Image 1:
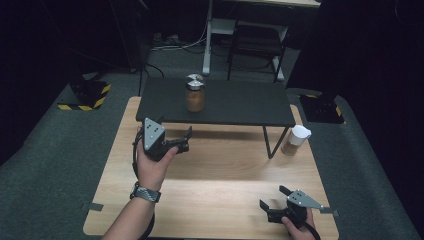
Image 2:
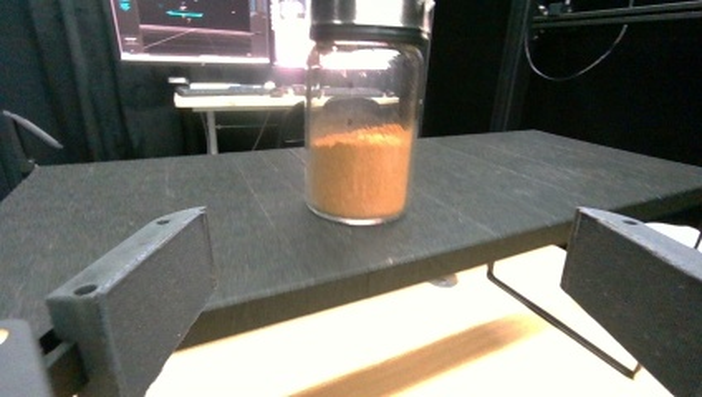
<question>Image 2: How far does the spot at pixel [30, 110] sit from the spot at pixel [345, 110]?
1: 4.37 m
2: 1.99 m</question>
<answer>2</answer>
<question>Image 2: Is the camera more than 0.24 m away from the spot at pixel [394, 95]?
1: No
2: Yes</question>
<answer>1</answer>
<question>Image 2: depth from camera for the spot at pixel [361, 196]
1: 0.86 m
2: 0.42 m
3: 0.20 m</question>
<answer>3</answer>
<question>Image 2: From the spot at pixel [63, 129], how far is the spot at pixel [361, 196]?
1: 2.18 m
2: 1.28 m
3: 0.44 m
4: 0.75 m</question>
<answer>1</answer>
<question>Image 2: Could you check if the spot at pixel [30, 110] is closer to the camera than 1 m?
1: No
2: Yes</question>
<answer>1</answer>
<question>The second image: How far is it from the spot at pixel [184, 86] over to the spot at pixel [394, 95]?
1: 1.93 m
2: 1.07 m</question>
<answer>1</answer>
